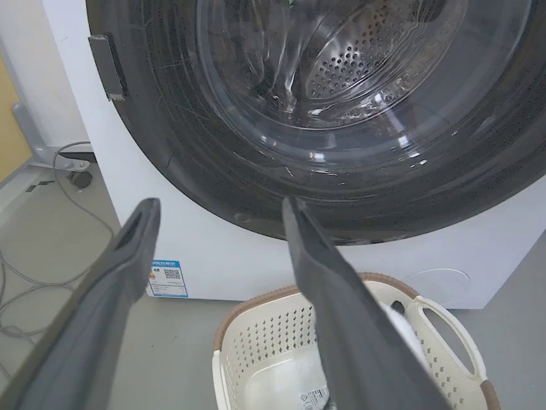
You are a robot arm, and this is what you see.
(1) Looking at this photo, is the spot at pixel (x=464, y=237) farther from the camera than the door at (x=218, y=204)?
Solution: yep
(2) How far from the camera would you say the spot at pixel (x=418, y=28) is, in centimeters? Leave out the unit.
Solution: 34.5
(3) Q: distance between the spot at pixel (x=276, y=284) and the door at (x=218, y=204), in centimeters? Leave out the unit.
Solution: 22.0
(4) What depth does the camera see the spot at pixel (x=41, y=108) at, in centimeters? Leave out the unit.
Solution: 84.9
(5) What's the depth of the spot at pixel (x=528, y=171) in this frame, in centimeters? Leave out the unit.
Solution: 35.2
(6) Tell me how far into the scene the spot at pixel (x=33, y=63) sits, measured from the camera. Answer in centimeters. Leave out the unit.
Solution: 76.2
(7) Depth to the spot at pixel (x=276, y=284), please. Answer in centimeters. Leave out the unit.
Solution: 54.2
